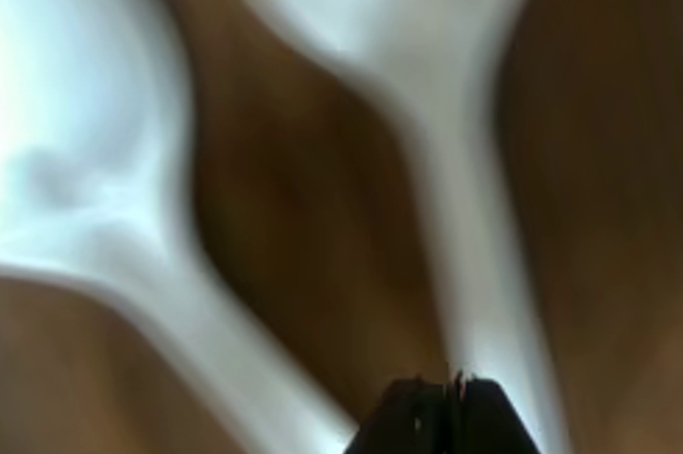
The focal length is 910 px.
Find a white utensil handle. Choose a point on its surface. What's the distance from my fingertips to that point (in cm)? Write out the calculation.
Where the fingertips would meet: at (423, 426), depth ≈ 9.5 cm
White utensil handle: at (486, 304), depth ≈ 13.2 cm
Forward = object depth - fingertip depth = 13.2 - 9.5 = 3.7 cm
Right of the fingertips ≈ 0.9 cm
Down from the fingertips ≈ -0.5 cm
Total distance = √(forward² + right² + down²) = √(3.7² + 0.9² + (-0.5)²) = 3.8 cm
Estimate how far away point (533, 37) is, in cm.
12.5
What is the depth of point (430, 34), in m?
0.116
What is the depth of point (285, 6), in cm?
11.0
